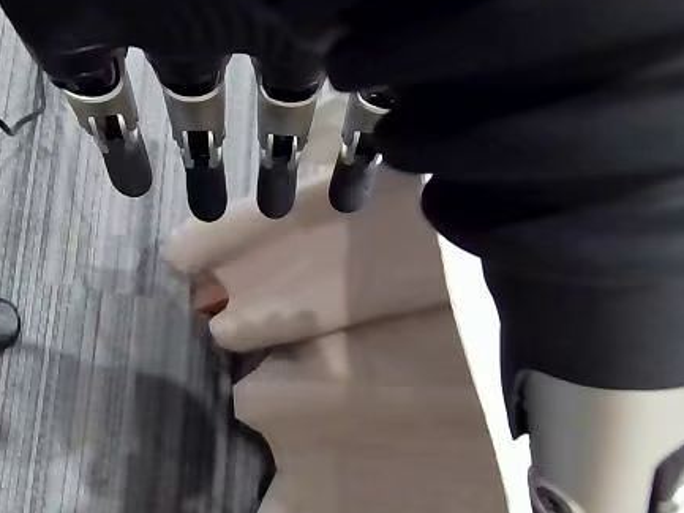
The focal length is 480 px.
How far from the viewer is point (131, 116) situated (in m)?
0.134

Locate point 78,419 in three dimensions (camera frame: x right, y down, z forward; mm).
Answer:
(-304, 188, 520)

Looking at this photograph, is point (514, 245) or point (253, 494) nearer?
point (514, 245)

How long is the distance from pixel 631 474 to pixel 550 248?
4.1 cm

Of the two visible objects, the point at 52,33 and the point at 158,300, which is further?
the point at 158,300

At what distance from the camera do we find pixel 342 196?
15.8 cm

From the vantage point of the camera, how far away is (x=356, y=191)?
0.510 ft

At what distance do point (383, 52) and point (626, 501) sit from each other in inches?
3.13

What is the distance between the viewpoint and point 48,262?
0.533 m

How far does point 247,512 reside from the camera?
612 mm

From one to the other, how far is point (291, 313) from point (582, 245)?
1.399 ft

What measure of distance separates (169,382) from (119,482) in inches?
4.93

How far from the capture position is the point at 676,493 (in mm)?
79

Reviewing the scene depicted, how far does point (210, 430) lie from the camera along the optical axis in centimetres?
60.5

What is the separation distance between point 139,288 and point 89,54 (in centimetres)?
54.2

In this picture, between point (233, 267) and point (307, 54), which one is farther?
point (233, 267)

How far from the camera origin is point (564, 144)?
59 mm

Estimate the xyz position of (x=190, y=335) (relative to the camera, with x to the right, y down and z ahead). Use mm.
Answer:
(-202, 105, 612)

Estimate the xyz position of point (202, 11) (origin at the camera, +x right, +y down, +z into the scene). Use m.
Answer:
(-0.022, -0.038, 0.074)

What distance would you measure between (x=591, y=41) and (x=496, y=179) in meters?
0.018

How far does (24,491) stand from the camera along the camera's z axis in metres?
0.477
